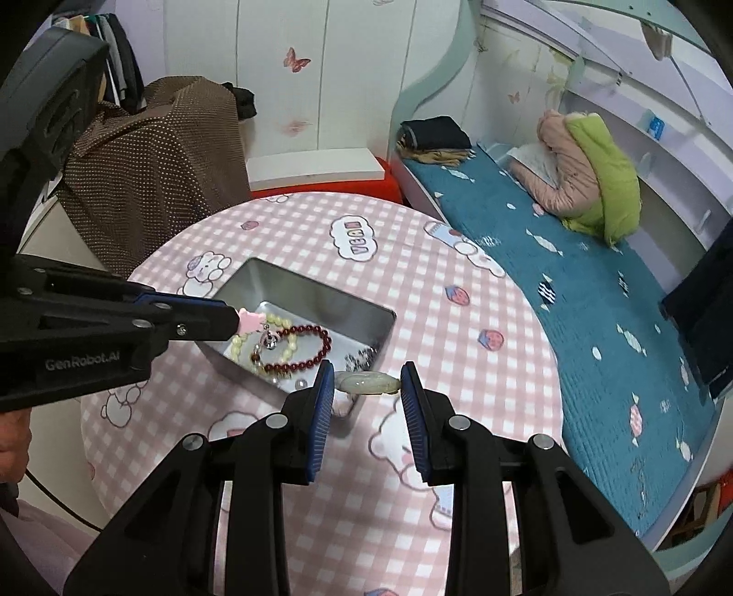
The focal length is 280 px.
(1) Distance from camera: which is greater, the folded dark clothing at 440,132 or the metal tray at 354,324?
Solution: The folded dark clothing
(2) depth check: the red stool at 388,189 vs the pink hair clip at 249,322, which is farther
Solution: The red stool
